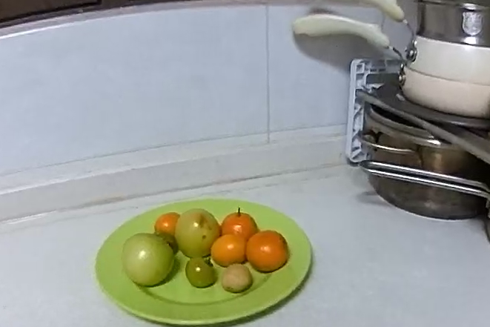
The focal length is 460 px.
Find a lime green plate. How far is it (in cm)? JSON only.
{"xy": [173, 302], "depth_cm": 40.7}
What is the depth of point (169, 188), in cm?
62.5
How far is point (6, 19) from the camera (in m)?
0.511
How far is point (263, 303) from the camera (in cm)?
39.3
